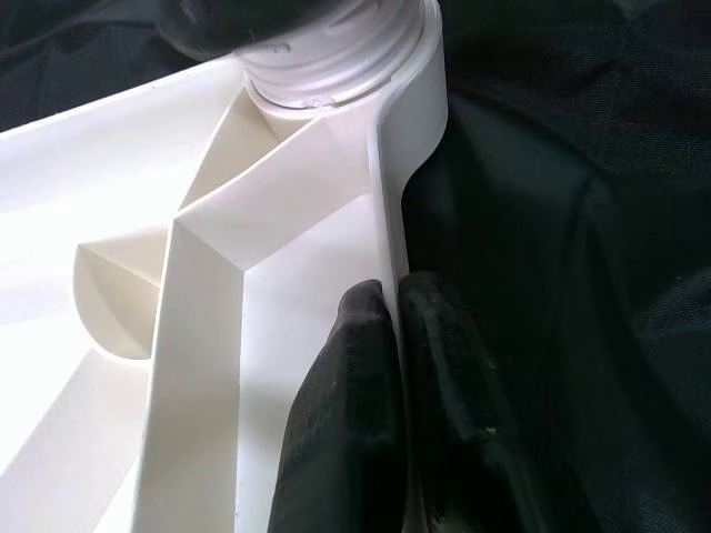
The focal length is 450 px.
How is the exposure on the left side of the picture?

Very bright, partly overexposed

Tell me if the leg socket at (x=332, y=67) is nearer to the camera than 6 cm. (yes/no)

no

Estimate depth: the surface at (x=276, y=245). In cm, please.

14.7

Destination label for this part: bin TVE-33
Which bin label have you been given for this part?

The part should go to bin TVE-33.

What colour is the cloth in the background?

The cloth is black.

Work out how far the surface at (x=507, y=220) is from the camera's viewpoint. In cm, please.

12.2

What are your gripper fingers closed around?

The rim of a white plastic part

